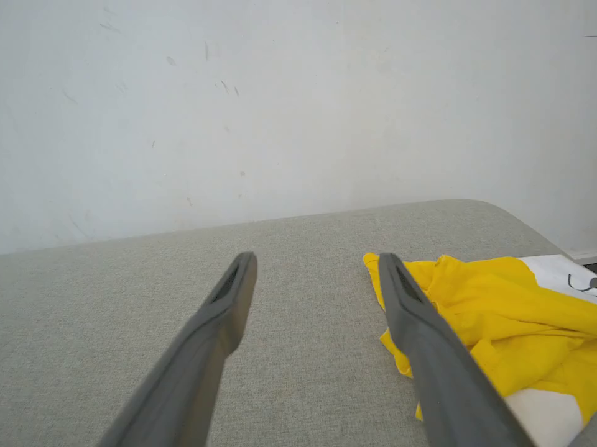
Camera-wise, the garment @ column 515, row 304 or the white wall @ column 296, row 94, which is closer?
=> The garment.
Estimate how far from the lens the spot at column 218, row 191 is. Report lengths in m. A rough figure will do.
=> 0.65 meters.
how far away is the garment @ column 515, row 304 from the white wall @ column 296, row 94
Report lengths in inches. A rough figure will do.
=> 19 inches.
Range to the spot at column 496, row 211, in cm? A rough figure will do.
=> 46 centimeters.
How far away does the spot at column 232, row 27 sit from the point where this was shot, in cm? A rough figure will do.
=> 50 centimeters.
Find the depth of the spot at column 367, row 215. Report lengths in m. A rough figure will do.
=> 0.47 meters.
